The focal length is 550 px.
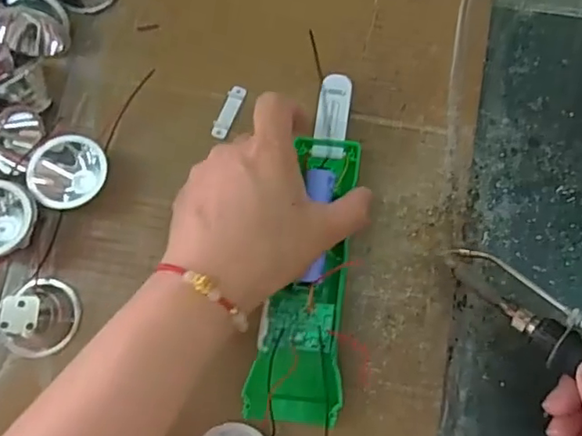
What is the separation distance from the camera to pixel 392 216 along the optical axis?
0.333 m

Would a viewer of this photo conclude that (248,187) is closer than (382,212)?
Yes

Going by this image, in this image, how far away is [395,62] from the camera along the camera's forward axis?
346 mm

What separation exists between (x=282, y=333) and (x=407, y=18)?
0.215m

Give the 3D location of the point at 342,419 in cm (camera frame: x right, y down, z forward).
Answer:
(3.1, 11.3, 31.8)

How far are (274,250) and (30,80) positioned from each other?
0.646 ft

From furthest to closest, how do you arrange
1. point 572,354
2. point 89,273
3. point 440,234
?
1. point 89,273
2. point 440,234
3. point 572,354

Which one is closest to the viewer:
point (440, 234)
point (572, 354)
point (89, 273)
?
point (572, 354)

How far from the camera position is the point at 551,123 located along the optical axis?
330 millimetres

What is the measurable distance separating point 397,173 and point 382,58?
0.077 meters

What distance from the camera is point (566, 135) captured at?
1.070 feet

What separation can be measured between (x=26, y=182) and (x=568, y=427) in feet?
1.064

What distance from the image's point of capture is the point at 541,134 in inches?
12.98

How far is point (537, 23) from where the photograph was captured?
33.9 centimetres

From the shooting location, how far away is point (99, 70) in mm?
381

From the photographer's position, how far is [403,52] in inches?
13.64

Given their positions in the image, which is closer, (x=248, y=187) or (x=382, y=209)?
(x=248, y=187)

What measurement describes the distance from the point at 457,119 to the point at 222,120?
0.492 feet

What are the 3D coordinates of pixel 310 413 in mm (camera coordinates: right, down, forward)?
(12, 103, 300)

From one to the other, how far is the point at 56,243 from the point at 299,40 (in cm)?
19.7

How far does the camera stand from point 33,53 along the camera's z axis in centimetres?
36.4

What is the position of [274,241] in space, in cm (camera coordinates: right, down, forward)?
(-0.6, 1.1, 26.9)

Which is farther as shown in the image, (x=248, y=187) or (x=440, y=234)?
(x=440, y=234)
